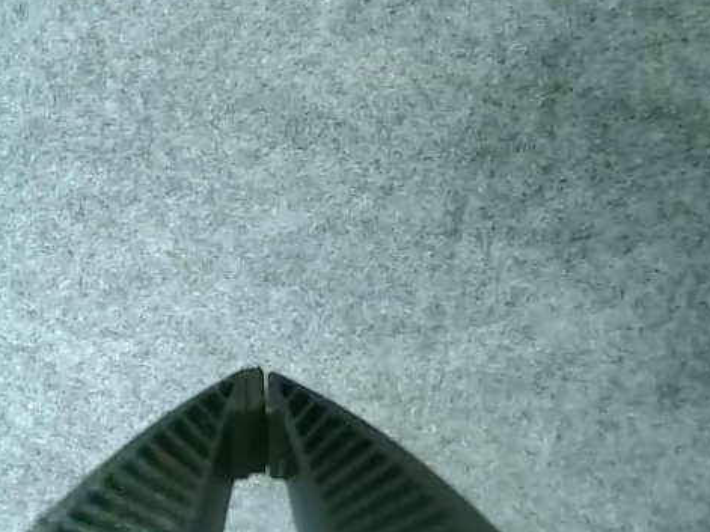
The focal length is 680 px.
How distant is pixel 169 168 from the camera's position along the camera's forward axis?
0.839 ft

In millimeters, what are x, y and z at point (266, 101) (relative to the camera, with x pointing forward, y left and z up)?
(250, 33, 61)

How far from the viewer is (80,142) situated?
25.7 cm

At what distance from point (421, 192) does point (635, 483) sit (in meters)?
0.131

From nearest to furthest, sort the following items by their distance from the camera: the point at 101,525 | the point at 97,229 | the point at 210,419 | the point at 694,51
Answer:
the point at 101,525 < the point at 210,419 < the point at 694,51 < the point at 97,229

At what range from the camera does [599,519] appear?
0.847 ft

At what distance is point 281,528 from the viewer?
26.8 cm

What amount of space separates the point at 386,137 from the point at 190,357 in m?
0.113

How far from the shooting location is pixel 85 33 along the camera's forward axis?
252 millimetres

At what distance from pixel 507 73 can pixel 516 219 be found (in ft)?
0.167

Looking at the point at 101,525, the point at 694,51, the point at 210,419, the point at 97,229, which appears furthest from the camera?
the point at 97,229

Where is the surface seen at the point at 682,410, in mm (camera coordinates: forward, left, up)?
(252, -116, -51)

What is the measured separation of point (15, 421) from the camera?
0.273 meters

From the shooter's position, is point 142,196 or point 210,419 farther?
point 142,196

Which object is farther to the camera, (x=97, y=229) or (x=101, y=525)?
(x=97, y=229)

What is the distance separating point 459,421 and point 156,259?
13.1cm

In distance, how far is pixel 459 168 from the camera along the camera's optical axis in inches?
9.76

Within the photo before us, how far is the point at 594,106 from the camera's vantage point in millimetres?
242

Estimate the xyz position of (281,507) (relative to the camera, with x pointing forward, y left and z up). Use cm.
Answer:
(26.8, 2.9, -9.5)

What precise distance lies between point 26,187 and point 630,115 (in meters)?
0.225

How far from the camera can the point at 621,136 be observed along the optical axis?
24.3 centimetres

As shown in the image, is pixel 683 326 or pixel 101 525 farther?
pixel 683 326

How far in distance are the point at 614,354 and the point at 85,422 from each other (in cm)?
20.5
